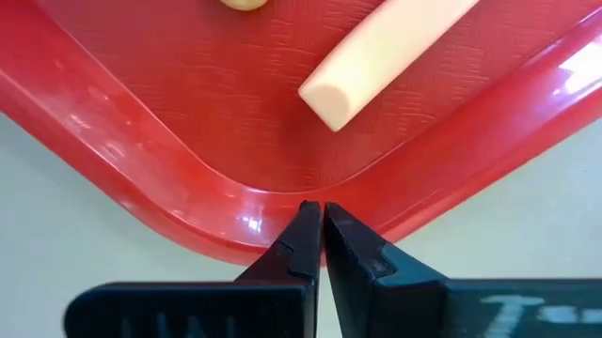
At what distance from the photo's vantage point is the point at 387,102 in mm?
120

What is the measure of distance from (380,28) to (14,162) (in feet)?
0.508

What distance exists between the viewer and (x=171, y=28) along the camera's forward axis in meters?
0.108

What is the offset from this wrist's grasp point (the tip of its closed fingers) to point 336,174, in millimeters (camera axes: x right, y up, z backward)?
(6, 16, -26)

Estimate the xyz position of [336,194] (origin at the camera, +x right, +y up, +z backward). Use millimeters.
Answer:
(16, -11, -136)

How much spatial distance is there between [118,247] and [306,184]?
0.316 ft

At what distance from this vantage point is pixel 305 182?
0.136 m

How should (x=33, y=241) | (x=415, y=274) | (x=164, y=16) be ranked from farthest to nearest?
1. (x=33, y=241)
2. (x=164, y=16)
3. (x=415, y=274)

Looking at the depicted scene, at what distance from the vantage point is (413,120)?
0.124 m

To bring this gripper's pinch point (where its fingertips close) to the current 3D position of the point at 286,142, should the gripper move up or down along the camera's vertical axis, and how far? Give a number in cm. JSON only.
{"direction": "up", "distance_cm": 3.0}

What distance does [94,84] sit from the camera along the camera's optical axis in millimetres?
112

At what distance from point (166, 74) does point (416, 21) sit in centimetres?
8.9

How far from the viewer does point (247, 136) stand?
0.412 ft

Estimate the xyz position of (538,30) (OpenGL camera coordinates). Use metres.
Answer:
(0.087, 0.050, -0.110)

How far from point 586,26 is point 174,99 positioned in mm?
153

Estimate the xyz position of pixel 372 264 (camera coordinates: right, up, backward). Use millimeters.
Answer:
(15, -20, -65)

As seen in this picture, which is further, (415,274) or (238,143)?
(238,143)

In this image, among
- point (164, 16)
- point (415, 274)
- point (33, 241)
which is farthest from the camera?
point (33, 241)

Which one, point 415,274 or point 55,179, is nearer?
point 415,274

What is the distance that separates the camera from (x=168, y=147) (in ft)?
0.406

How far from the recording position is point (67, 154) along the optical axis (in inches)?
4.19

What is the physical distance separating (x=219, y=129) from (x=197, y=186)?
2.6 centimetres

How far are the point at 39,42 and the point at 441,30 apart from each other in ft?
0.447

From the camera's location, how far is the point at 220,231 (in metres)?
0.127

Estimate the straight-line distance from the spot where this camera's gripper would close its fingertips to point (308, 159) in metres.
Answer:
0.032

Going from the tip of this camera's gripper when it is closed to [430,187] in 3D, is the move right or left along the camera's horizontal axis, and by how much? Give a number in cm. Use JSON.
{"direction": "right", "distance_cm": 4.2}

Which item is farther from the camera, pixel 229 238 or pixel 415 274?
pixel 229 238
